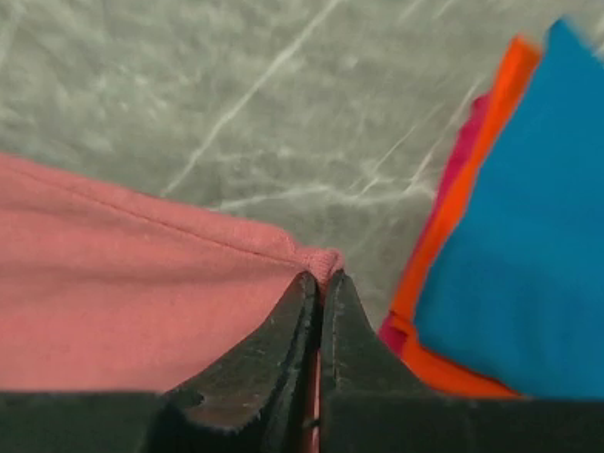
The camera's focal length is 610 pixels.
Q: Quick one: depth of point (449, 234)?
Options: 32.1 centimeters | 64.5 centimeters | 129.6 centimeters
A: 32.1 centimeters
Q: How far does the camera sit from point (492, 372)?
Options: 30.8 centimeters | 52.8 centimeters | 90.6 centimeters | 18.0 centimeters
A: 30.8 centimeters
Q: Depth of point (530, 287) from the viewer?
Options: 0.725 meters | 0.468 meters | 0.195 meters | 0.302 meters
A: 0.302 meters
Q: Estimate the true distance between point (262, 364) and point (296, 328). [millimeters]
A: 17 millimeters
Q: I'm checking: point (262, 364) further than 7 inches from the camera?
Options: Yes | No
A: No
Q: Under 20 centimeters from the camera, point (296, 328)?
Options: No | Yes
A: Yes
